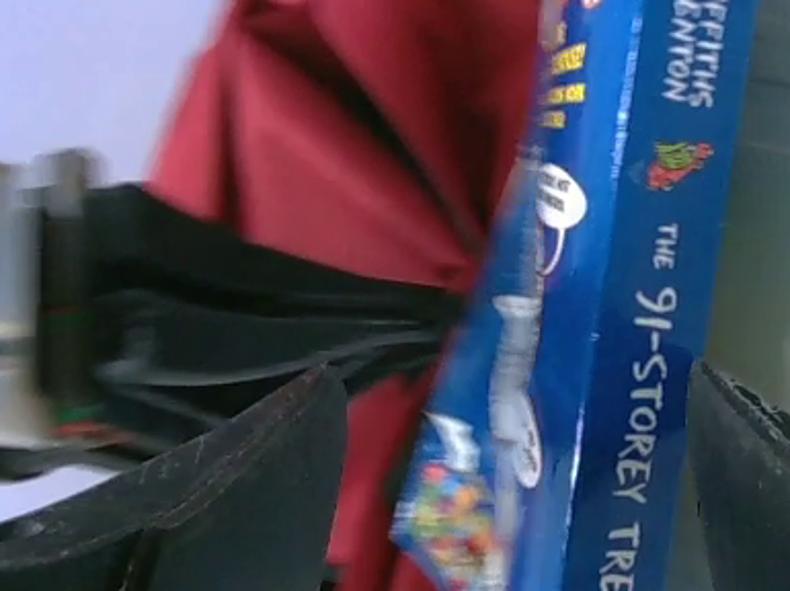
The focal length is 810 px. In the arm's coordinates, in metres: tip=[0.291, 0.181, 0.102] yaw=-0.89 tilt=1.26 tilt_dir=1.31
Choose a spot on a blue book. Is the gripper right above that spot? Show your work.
Blue book: pixel (536, 505)
Going straight down, the gripper lands at: (570, 377)
Error right in the image ≈ -0.011 m
Error up in the image ≈ -0.028 m
Image right, in the arm's axes = (cos(yaw), sin(yaw)) = (cos(-0.89), sin(-0.89)) = (0.629, -0.777)
Image up, in the arm's axes = (-sin(yaw), cos(yaw)) = (0.777, 0.629)
Move = error right × image right + error up × image up = -0.011 × (0.629, -0.777) + (-0.028) × (0.777, 0.629) = (-0.029, -0.009) m
Goal = tip + move = (0.291, 0.181) + (-0.029, -0.009) = (0.262, 0.172) m
Length of the move = √((-0.029)² + (-0.009)²) = 0.030 m
Lined up (within 0.02 m)? 0.030 ≥ 0.02, so no
